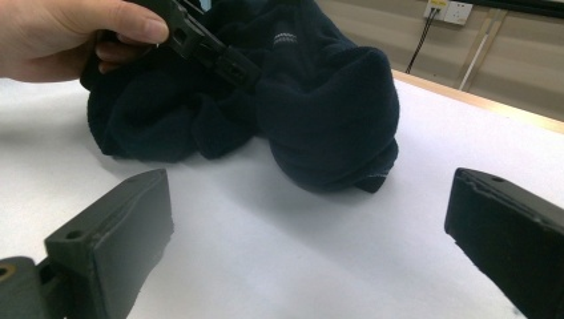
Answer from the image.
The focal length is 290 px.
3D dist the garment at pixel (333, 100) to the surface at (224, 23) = 5 inches
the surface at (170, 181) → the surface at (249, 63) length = 4 inches
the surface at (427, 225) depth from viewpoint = 8 inches
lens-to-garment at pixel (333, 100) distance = 6 inches
